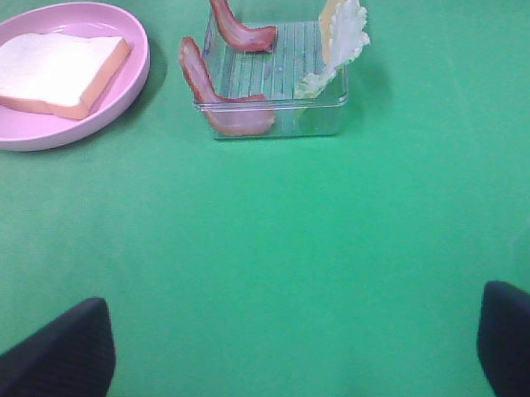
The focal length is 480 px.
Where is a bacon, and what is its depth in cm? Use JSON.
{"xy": [245, 39], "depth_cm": 50.5}
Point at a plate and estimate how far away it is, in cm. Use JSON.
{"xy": [8, 130], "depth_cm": 46.1}
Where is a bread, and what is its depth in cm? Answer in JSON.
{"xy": [54, 73], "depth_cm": 47.3}
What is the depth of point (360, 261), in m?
0.361
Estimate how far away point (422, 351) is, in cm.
32.0
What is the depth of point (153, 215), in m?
0.401
